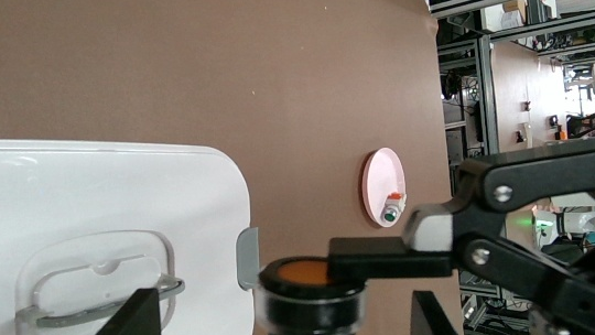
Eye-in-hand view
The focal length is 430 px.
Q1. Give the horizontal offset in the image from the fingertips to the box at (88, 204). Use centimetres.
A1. 16.0cm to the left

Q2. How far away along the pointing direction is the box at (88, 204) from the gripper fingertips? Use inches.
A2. about 6.3in

